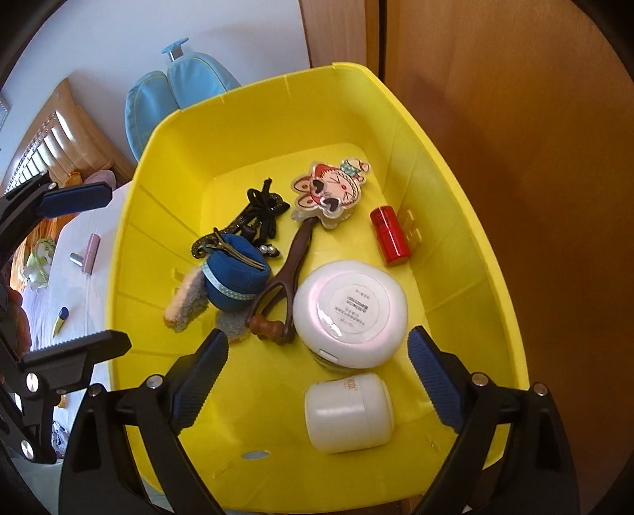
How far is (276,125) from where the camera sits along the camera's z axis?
249mm

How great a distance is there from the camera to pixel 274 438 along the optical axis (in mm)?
180

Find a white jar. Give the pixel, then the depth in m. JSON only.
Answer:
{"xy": [349, 412], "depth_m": 0.137}

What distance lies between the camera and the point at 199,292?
0.559 feet

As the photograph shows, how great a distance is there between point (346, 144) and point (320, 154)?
3.9 centimetres

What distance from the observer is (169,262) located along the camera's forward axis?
19.9 cm

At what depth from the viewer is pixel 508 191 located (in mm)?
138

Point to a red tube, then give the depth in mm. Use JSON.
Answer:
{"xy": [390, 235], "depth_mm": 216}

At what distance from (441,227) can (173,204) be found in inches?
9.81

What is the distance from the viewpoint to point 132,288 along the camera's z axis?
5.51 inches

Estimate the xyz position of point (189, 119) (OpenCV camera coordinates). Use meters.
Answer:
(-0.144, -0.159, 0.203)

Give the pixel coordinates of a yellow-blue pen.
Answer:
(60, 321)

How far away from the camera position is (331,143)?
0.29 m

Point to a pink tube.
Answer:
[90,252]

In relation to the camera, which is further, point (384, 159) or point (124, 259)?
point (384, 159)

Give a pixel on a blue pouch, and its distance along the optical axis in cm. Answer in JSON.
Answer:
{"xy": [235, 277], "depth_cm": 17.4}

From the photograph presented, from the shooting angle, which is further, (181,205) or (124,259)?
(181,205)

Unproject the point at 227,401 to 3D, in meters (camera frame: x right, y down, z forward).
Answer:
(-0.091, 0.134, 0.198)

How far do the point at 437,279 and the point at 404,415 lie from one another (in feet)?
0.41

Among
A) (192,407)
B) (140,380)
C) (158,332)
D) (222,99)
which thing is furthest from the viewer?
(222,99)

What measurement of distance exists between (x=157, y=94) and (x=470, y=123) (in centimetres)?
81.6

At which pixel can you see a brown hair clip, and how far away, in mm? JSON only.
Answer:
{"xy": [289, 269], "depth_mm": 211}

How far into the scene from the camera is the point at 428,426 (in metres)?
0.15
